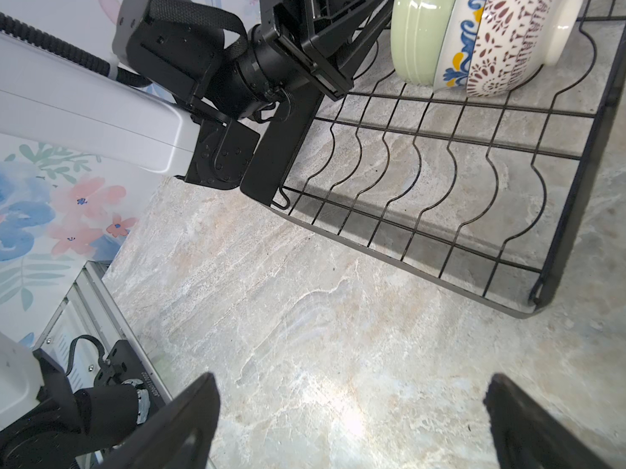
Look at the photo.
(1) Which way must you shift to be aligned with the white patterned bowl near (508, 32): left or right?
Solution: right
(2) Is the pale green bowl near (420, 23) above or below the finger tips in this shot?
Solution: above
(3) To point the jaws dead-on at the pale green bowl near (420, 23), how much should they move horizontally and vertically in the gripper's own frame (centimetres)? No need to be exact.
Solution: 5 to the right and 12 up
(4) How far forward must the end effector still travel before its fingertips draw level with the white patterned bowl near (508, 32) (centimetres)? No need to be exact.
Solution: 18
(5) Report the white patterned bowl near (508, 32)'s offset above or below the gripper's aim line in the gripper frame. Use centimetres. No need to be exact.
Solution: 11 up
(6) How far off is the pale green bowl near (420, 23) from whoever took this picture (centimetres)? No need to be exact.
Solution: 22
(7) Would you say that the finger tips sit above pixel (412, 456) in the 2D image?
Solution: yes
